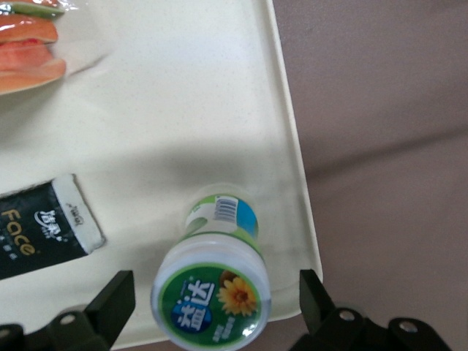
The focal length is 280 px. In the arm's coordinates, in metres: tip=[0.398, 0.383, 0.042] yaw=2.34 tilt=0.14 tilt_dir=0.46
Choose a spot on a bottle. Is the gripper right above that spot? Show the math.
Bottle: pixel (212, 285)
Going straight down, the gripper lands at: (219, 272)
Gap right in the image: about 0.001 m
Gap up in the image: about 0.016 m, ignoring height (the point only appears below the landing spot because of the viewpoint)
Image right, in the arm's axes = (cos(yaw), sin(yaw)) = (cos(2.34), sin(2.34)) = (-0.696, 0.718)
Image up, in the arm's axes = (-sin(yaw), cos(yaw)) = (-0.718, -0.696)
Move = gap right * image right + gap up * image up = 0.001 * (-0.696, 0.718) + 0.016 * (-0.718, -0.696) = (-0.012, -0.010) m
Goal = tip + move = (0.398, 0.383) + (-0.012, -0.010) = (0.386, 0.373) m
Distance to move = sqrt((-0.012)^2 + (-0.010)^2) = 0.016 m
Lined up (within 0.02 m)? 0.016 < 0.02, so yes
